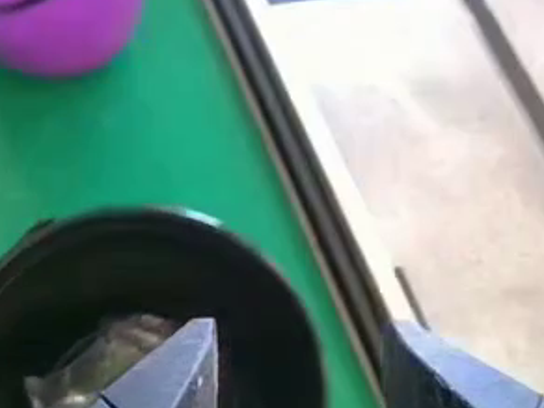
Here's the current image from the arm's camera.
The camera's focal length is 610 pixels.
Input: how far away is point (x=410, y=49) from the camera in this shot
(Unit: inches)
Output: ~65.3in
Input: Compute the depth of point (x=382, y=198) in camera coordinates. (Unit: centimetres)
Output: ~141.2cm
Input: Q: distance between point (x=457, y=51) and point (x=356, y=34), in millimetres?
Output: ~288mm
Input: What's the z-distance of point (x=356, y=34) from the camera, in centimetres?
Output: ~164.0cm
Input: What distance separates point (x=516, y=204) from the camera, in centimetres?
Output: ~149.8cm
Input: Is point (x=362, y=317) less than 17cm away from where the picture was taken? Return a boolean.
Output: False
